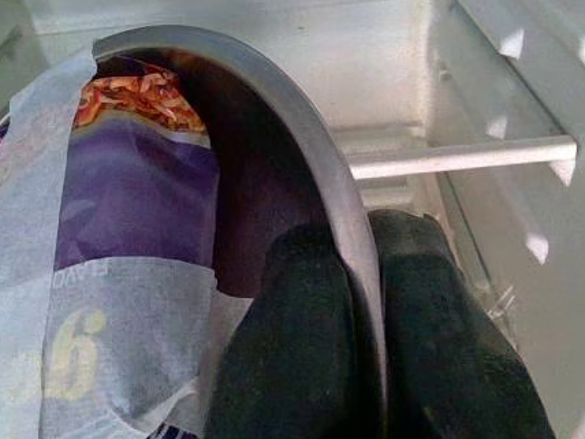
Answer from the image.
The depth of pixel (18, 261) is 11 cm.
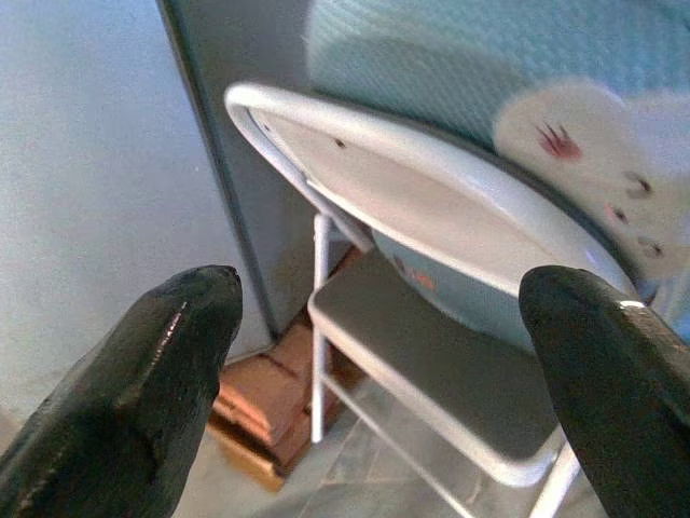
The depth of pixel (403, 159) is 24 cm.
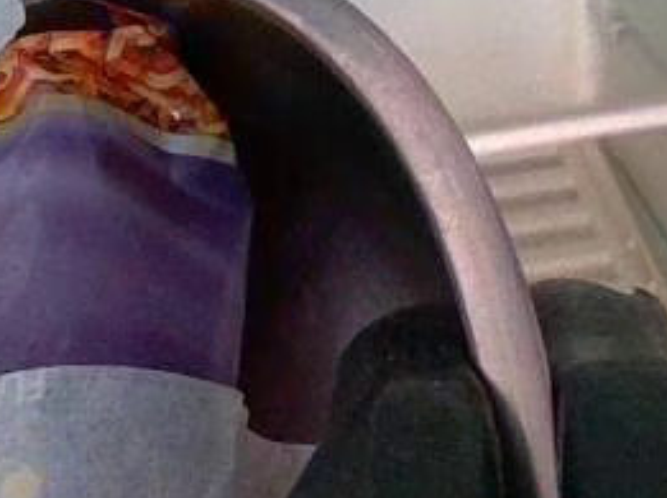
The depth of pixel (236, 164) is 13 cm.
